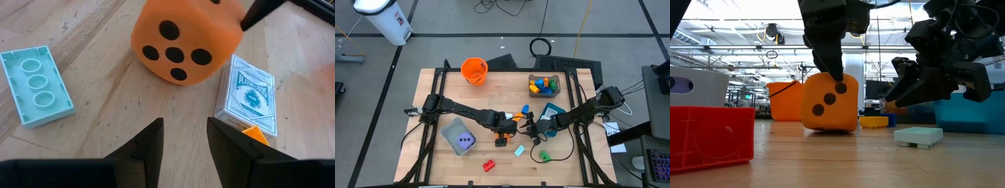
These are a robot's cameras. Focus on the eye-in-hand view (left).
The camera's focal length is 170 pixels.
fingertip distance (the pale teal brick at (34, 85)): 12 cm
